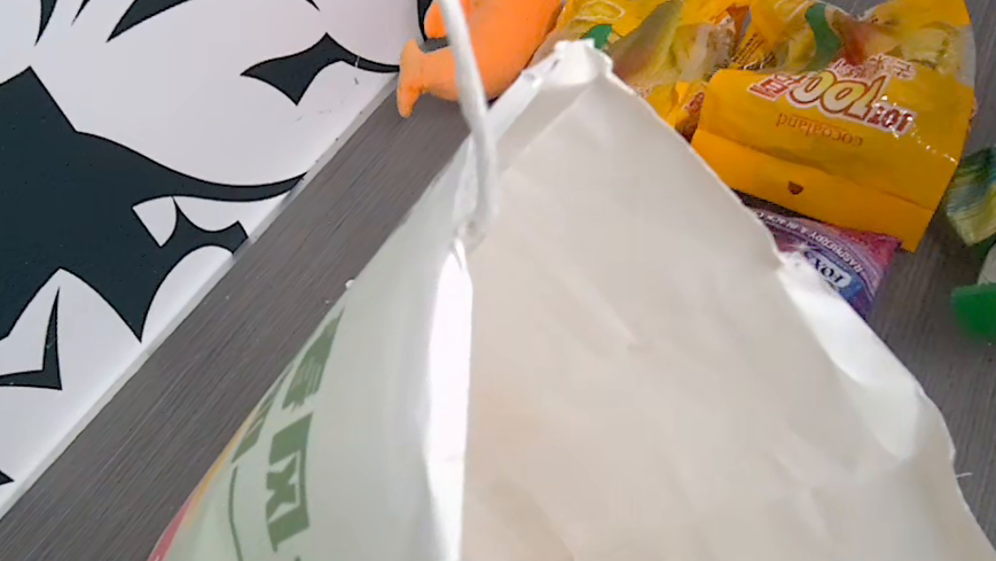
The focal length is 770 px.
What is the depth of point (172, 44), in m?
0.548
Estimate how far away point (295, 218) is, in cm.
60.1
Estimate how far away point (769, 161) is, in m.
0.438
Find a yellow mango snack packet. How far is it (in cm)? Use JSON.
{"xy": [841, 101], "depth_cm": 40.4}
